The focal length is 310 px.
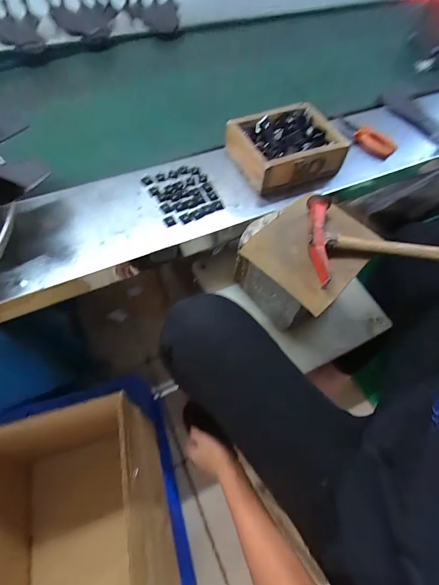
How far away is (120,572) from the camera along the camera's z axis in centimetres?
67.7

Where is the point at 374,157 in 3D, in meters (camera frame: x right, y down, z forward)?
(0.325, -0.284, 0.655)

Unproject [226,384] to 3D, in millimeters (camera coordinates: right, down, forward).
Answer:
(10, 135, 457)

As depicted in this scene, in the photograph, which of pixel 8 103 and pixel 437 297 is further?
pixel 8 103

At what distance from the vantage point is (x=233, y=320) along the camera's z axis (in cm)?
44.9

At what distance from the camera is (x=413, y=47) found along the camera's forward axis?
1.11 m

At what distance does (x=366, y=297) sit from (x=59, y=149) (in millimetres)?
1363

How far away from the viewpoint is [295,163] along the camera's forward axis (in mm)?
545

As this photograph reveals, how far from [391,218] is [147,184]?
1.19m

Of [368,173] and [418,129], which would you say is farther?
[418,129]

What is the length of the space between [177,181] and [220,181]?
7.9 centimetres

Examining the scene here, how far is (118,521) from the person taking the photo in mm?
735

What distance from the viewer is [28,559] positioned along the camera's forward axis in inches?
26.67

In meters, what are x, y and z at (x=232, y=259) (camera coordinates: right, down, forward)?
(0.027, -0.070, 0.650)

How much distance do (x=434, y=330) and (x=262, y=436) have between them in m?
0.34

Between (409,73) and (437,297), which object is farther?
(409,73)

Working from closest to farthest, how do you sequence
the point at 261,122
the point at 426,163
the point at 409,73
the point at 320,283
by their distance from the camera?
the point at 320,283 < the point at 261,122 < the point at 426,163 < the point at 409,73

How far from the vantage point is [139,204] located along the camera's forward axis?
21.71 inches

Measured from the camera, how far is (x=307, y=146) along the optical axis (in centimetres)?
59.1

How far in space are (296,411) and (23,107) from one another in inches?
51.47

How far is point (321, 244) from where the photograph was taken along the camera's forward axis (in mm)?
446

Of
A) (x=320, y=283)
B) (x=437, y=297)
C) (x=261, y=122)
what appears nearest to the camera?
(x=320, y=283)

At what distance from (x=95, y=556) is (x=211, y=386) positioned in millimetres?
568
